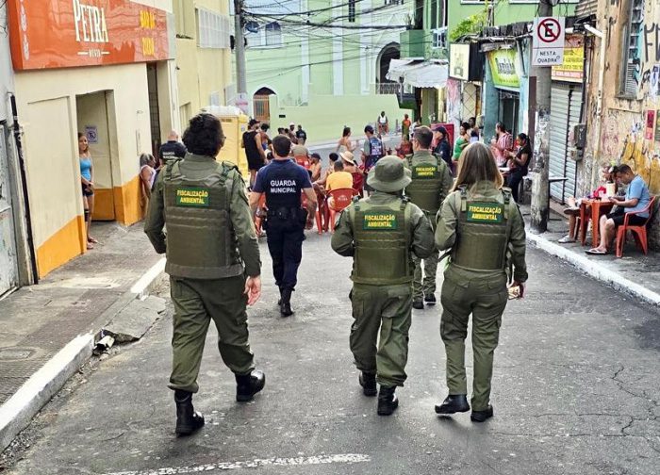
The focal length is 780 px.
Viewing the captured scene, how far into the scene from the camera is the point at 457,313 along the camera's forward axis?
5.17 m

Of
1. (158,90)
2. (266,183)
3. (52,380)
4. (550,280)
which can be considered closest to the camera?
(52,380)

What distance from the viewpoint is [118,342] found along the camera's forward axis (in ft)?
24.2

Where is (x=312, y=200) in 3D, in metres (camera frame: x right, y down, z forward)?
(-0.18, -0.38, 7.95)

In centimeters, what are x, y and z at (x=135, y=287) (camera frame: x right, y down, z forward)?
(-226, 59, 902)

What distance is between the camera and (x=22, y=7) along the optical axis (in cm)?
900

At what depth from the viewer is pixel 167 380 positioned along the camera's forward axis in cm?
612

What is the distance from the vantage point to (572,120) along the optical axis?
15414 mm

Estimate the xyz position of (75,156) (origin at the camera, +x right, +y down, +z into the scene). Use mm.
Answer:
(-3557, -1128, 10883)

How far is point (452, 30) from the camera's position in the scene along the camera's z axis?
27.7 metres

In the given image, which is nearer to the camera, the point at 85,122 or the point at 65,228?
the point at 65,228

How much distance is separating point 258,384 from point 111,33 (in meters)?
8.89

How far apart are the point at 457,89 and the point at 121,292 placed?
19465mm

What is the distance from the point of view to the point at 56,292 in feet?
28.8

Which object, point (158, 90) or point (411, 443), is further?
point (158, 90)

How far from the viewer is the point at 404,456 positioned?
15.2ft

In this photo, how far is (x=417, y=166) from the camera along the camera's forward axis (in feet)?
26.1

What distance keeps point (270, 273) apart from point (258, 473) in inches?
234

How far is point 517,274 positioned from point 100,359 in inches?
150

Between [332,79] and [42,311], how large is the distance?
139 ft

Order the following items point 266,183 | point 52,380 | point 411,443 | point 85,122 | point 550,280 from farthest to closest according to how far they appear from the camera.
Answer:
point 85,122
point 550,280
point 266,183
point 52,380
point 411,443

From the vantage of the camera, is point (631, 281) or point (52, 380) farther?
point (631, 281)

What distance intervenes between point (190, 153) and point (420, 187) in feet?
11.1
